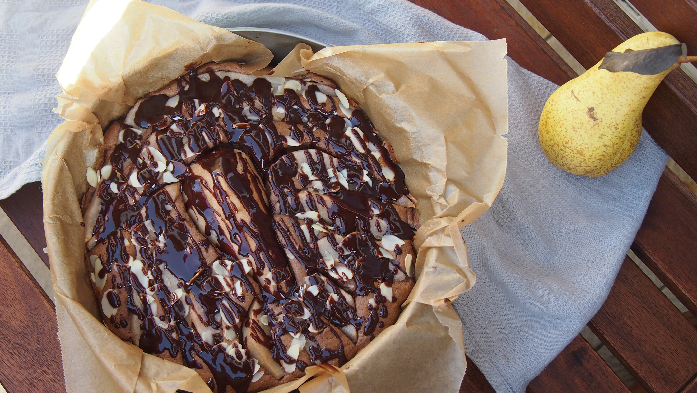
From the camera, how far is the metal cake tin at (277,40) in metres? 0.358
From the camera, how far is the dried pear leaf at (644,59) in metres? 0.323
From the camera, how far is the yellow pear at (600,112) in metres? 0.354
